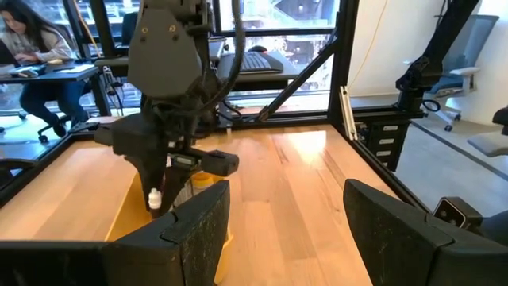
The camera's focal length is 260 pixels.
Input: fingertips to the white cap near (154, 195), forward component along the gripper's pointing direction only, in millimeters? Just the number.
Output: 173
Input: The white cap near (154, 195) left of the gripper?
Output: yes
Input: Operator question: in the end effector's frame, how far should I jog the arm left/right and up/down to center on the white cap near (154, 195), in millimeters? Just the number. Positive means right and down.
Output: (-134, 108)
